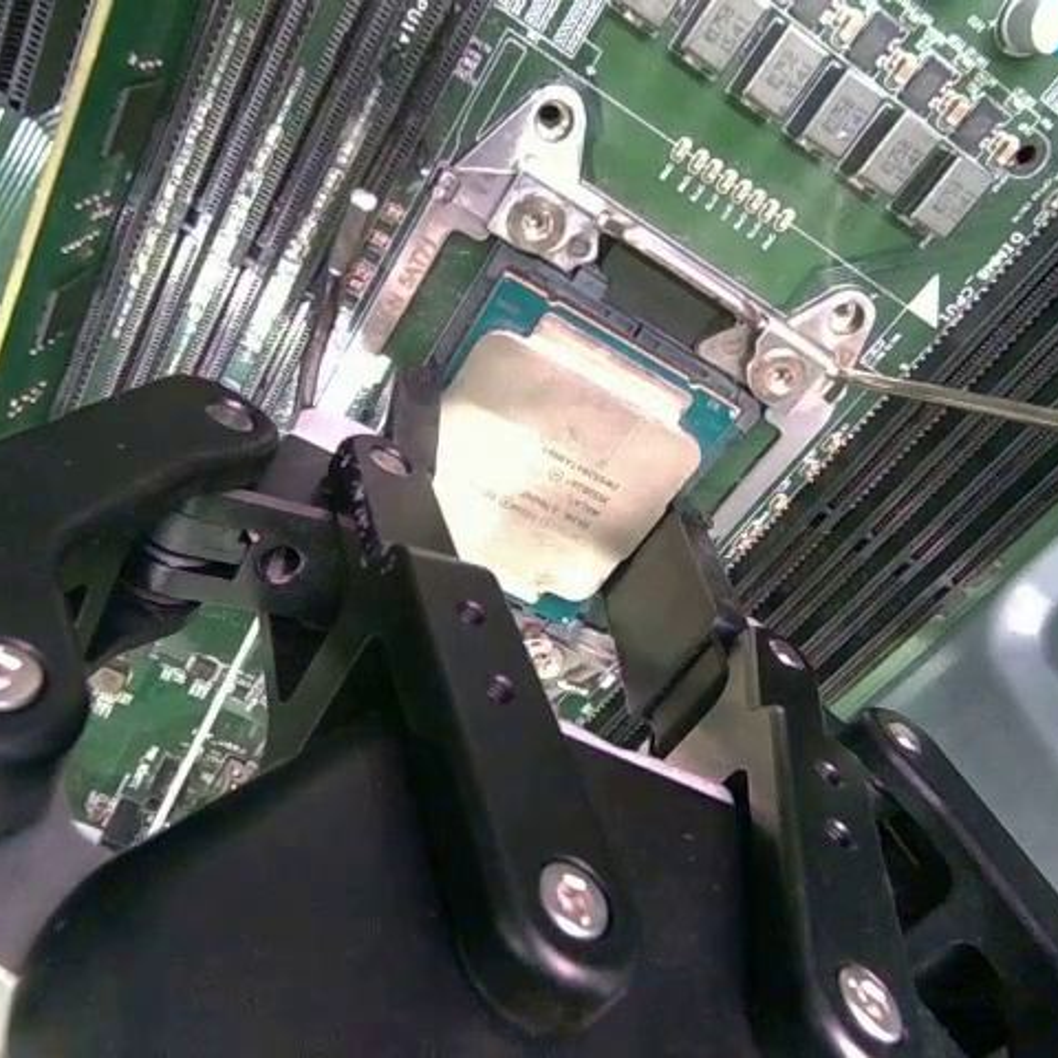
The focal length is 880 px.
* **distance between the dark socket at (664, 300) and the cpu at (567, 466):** 31 mm
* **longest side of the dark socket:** 23 mm
